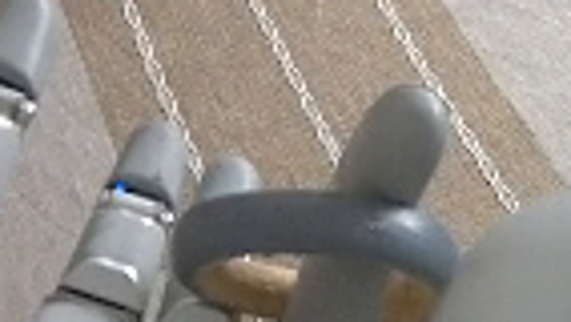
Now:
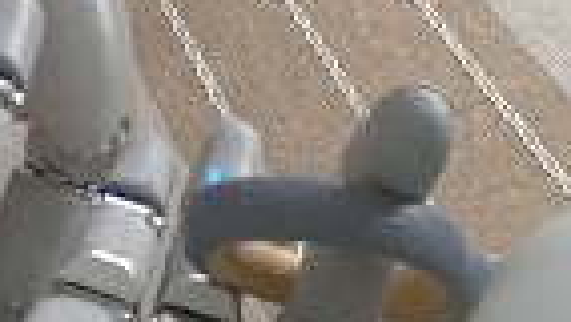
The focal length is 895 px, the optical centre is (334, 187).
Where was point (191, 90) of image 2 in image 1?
[125, 58]
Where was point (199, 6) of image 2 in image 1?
out of view
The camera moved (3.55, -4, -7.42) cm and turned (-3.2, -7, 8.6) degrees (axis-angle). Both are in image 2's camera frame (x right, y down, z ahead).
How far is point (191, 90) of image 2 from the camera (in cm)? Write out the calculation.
Same point in image 1: (125, 58)
Lens distortion: small, but non-square pixels can throw off triangulation
Depth ≈ 85.5 cm
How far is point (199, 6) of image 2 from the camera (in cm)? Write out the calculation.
Same point in image 1: out of view, so can't triangulate
Depth ≈ 90.3 cm
